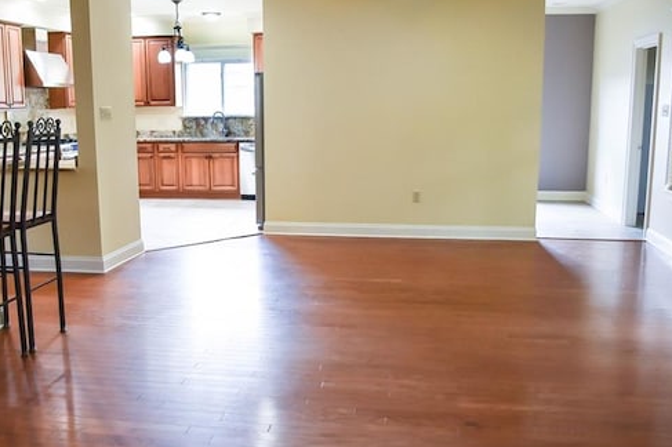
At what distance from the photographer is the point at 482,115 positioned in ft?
22.8

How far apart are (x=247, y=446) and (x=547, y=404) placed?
4.58 feet

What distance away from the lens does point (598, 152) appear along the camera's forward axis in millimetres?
9010

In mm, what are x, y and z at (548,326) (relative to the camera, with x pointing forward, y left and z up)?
(4362, -1309, -635)

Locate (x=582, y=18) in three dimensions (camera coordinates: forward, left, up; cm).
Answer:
(921, -321, 267)

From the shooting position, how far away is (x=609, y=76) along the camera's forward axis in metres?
8.59

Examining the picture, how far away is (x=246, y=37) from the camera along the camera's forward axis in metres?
10.3

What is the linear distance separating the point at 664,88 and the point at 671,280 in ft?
7.01

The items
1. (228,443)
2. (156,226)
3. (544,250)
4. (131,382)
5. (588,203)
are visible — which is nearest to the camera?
(228,443)

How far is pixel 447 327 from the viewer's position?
14.2 ft

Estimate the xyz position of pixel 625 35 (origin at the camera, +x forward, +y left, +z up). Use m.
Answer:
(7.94, -3.23, 2.11)

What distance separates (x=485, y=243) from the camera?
6.90m

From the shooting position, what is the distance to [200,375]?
138 inches

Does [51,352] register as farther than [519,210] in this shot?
No

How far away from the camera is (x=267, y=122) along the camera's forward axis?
23.4 feet

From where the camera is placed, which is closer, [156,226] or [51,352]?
[51,352]

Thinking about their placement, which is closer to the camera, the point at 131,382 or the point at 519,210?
the point at 131,382

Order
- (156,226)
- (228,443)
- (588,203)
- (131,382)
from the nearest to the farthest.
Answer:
(228,443) < (131,382) < (156,226) < (588,203)

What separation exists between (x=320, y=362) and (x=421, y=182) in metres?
3.71

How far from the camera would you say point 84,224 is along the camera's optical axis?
5613 millimetres

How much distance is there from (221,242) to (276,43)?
208 centimetres

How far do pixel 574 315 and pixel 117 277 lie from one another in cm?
340

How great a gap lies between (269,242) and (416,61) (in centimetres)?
230
